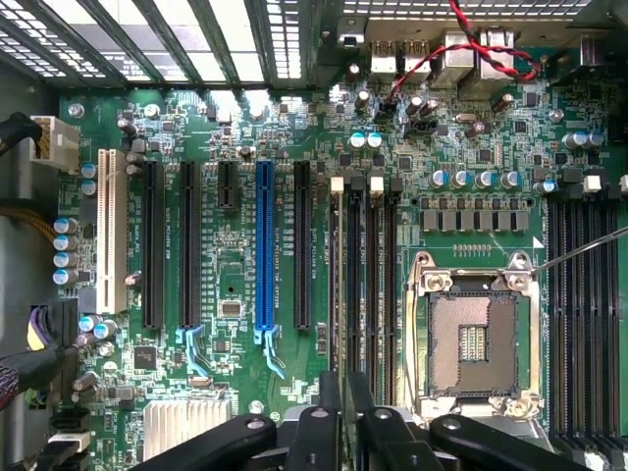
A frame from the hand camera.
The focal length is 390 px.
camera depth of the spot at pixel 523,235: 8.6 inches.
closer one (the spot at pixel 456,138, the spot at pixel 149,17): The spot at pixel 149,17.
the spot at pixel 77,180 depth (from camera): 8.4 inches.
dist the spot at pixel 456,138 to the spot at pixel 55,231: 9.1 inches.
